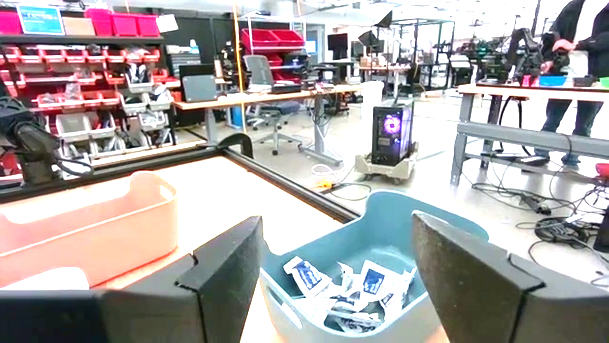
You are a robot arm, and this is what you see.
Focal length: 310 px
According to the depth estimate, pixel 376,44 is 17.4 feet from the camera.
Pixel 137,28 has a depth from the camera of 7.0 feet.
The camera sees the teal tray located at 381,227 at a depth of 1.3 feet.
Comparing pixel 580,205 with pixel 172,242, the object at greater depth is pixel 580,205.
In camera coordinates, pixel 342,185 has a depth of 9.2 feet.
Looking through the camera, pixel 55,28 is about 6.1 feet away.
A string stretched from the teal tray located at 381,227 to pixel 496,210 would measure 7.6 feet.
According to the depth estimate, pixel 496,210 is 7.4 feet from the camera.
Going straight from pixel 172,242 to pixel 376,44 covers 18.5 feet.
